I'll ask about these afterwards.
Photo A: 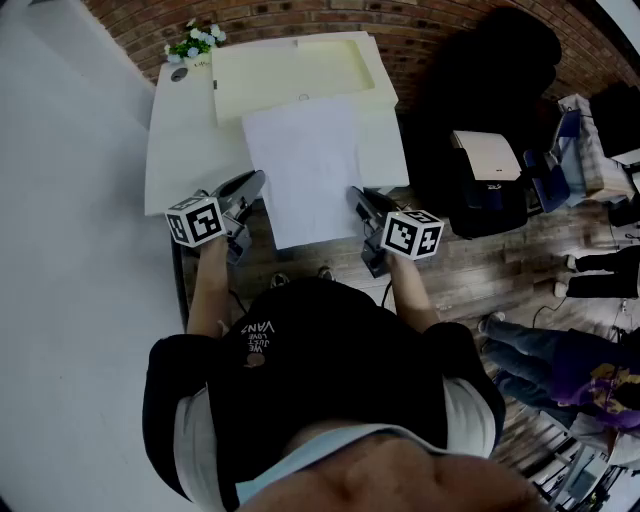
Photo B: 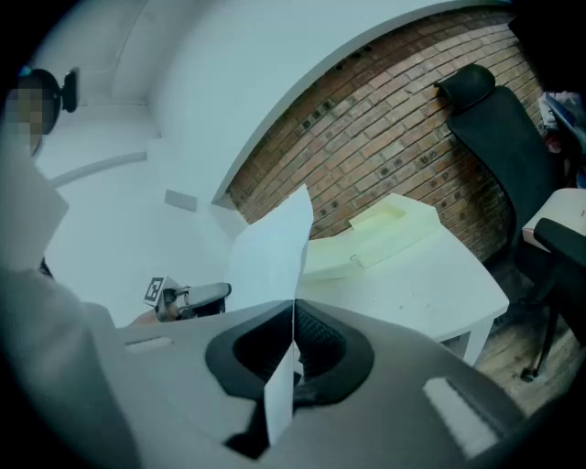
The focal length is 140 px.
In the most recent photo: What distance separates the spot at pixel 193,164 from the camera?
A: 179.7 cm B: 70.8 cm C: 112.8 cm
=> B
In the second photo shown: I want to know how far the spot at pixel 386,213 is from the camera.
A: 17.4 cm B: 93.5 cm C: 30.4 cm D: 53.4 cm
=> D
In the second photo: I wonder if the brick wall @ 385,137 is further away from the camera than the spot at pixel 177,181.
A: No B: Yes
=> A
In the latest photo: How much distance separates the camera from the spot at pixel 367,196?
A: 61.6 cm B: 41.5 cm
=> A
